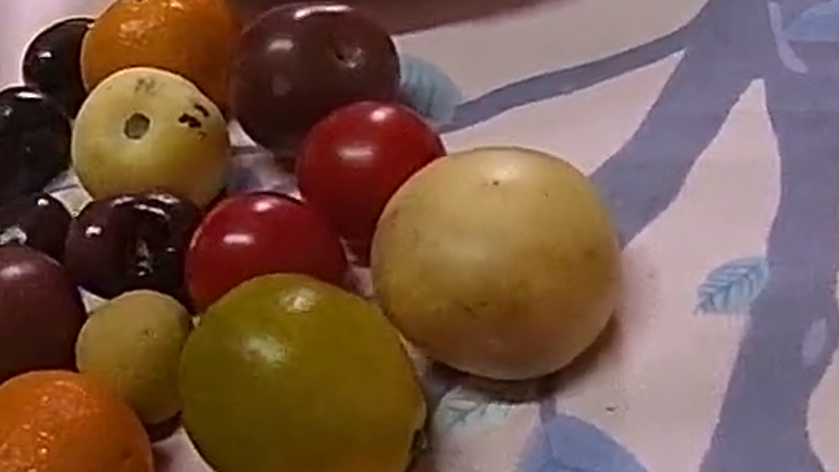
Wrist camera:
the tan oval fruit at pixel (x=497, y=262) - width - 44 millimetres.
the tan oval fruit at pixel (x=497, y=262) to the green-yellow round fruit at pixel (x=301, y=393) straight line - 39 millimetres.
